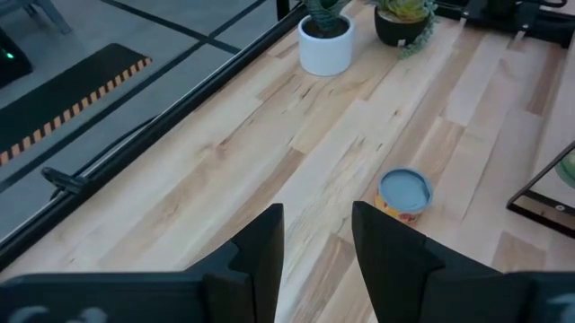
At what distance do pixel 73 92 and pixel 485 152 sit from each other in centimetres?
241.0

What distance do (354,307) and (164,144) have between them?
37.0cm

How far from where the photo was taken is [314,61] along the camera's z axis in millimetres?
528

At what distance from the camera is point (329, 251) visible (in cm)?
35.3

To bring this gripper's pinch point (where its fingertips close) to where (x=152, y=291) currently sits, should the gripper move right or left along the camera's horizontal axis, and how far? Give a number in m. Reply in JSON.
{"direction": "left", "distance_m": 0.027}

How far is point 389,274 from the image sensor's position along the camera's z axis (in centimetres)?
7.4

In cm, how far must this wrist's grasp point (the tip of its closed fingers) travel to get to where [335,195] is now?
29.3

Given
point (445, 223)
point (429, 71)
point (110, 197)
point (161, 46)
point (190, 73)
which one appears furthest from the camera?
point (161, 46)

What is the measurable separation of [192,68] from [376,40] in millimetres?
1736

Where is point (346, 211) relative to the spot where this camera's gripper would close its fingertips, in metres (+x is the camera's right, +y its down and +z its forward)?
(0.063, 0.042, 0.272)

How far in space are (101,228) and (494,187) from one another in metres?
0.53

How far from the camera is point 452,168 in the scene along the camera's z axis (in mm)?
407

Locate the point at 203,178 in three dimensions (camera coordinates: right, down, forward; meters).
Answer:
(-0.128, 0.021, 0.430)

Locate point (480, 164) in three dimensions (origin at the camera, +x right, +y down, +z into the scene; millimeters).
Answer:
(267, 0, 406)

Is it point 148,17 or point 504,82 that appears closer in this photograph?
point 504,82

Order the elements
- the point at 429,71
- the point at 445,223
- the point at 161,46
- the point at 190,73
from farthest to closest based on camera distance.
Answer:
the point at 161,46, the point at 190,73, the point at 429,71, the point at 445,223

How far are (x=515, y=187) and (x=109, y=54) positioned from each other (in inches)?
104.77

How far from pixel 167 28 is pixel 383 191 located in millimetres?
2619

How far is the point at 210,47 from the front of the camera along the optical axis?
2192 mm

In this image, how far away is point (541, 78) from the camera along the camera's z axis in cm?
49.7

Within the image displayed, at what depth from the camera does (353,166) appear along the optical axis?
0.42 m

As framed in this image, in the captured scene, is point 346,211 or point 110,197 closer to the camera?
point 346,211

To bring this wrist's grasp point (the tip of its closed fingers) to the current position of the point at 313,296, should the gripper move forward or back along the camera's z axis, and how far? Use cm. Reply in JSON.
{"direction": "forward", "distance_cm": 21.5}

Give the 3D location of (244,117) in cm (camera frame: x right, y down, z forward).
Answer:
(-7.8, -8.1, 49.8)

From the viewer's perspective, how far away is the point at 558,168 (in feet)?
1.10

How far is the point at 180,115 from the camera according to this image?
503 mm
